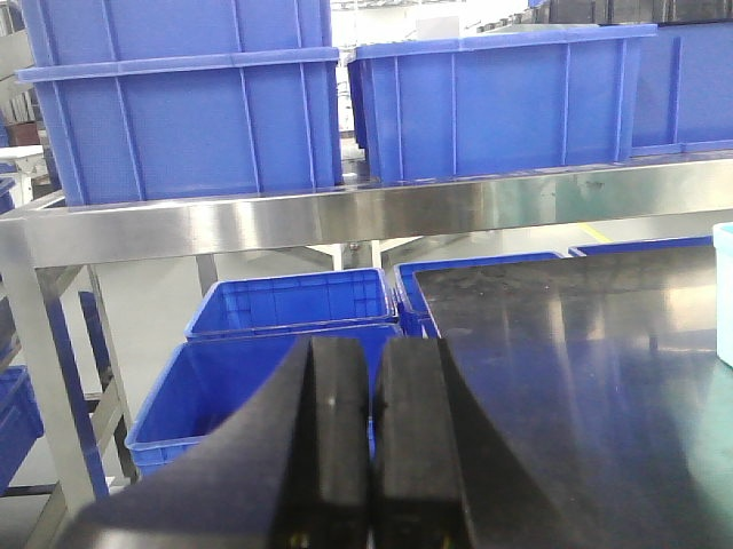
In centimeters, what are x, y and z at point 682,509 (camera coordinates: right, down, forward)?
(16.7, 13.4, 28.9)

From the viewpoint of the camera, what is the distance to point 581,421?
36.6cm

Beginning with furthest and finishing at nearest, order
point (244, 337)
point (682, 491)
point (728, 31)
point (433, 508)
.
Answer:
point (244, 337)
point (728, 31)
point (682, 491)
point (433, 508)

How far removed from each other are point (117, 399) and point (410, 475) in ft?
4.894

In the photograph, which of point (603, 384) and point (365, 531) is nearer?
point (365, 531)

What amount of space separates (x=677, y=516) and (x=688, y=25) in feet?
2.323

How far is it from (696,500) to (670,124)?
641 mm

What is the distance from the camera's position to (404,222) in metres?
0.641

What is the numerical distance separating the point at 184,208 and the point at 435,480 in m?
0.585

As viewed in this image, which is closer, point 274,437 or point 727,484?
point 274,437

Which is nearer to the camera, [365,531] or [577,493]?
[365,531]

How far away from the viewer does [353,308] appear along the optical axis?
1.404 metres

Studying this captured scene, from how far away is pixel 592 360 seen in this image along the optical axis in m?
0.437

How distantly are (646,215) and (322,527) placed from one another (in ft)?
2.224

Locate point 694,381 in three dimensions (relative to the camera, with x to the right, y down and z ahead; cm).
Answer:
(23.8, 9.3, 39.8)

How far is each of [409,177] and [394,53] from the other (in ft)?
0.477

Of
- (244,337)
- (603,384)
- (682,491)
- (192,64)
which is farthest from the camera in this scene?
(244,337)

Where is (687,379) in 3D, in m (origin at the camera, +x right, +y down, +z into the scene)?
(0.236, 0.092, 0.402)

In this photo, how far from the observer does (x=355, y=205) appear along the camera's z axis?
2.079 feet

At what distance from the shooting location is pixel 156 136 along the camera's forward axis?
648 mm

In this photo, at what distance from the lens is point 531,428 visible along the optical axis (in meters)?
0.365

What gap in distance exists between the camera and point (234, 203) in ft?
2.048

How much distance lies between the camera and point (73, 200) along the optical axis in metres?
0.663
